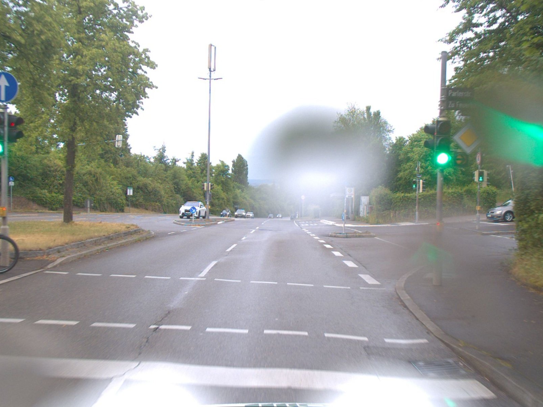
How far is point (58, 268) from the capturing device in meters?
11.8

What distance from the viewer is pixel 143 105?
1996 centimetres

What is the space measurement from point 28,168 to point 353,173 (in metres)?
31.6

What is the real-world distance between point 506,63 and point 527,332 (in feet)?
28.0

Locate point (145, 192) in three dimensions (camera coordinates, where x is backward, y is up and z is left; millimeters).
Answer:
(-74360, 1374, 17231)

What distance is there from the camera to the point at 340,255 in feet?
58.9

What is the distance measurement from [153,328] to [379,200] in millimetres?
38216

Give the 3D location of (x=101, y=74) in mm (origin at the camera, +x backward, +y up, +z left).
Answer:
(-19140, 4347, 5967)

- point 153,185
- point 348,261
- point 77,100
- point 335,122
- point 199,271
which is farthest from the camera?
point 153,185

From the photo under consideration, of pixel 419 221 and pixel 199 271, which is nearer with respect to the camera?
pixel 199 271

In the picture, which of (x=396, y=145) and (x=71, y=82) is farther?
(x=396, y=145)

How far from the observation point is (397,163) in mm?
56295

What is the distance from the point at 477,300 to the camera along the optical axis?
9023 millimetres

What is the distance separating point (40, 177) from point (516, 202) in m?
47.1

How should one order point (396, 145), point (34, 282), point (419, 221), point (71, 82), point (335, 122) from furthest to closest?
point (335, 122) > point (396, 145) > point (419, 221) > point (71, 82) > point (34, 282)

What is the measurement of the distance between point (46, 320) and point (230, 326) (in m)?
2.44

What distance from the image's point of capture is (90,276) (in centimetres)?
1122

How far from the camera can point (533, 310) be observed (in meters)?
8.09

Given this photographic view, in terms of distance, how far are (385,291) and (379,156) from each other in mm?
45814

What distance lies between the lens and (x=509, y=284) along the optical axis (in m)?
10.8

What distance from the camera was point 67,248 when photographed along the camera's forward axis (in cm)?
1391

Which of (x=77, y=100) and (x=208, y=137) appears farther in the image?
(x=208, y=137)

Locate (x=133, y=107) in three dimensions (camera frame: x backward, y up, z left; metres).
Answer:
(-19.47, 3.28, 4.95)
